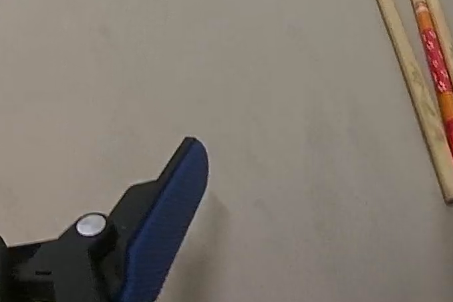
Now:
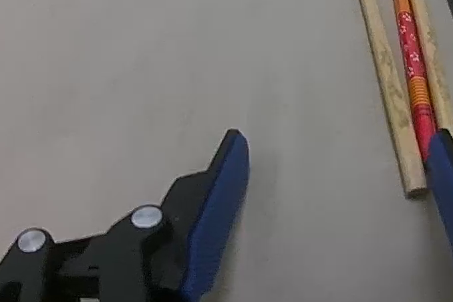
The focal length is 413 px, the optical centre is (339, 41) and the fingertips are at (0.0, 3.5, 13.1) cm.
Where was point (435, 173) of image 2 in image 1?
out of view
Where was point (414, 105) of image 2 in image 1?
[446, 119]
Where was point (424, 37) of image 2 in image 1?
[447, 53]
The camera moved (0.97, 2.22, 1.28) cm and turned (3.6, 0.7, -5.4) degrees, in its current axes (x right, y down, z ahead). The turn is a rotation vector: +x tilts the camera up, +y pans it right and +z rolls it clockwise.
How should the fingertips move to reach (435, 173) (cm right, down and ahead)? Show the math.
Match in image 1: out of view, so can't triangulate
Depth by eye: about 11.2 cm
Right of the camera: about 2.8 cm
Down from the camera: about 3.8 cm
Offset = (right, down, depth) - fingertips = (2.8, 3.8, 11.2) - (0.0, 3.5, 13.1) = (2.8, 0.3, -1.9) cm
Between the fingers? maybe
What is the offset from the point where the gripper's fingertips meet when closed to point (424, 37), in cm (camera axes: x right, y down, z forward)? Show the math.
Match in image 1: (447, 53)
Lens distortion: small
Without the rotation = (447, 53) rotated by (-3.6, -0.7, 5.4) degrees = (439, 89)
Shift in y = 89 - 37 = 52 px
Pixels from centre = 89 - 41 = 48 px
Depth = (focal length * move down - pixels from centre * move ahead) / shift = (413 * 2.22 - 48 * 1.28) / 52 = (916.86 - 61.44) / 52 = 855.42 / 52 = 16.5 cm
Right of the camera = (x - centre x) * depth / focal length = (424 - 339) * 16.5 / 413 = 3.4 cm
Down from the camera = (y - centre y) * depth / focal length = (37 - 41) * 16.5 / 413 = -0.2 cm
Offset = (right, down, depth) - fingertips = (3.4, -0.2, 16.5) - (0.0, 3.5, 13.1) = (3.4, -3.7, 3.4) cm
Between the fingers? no
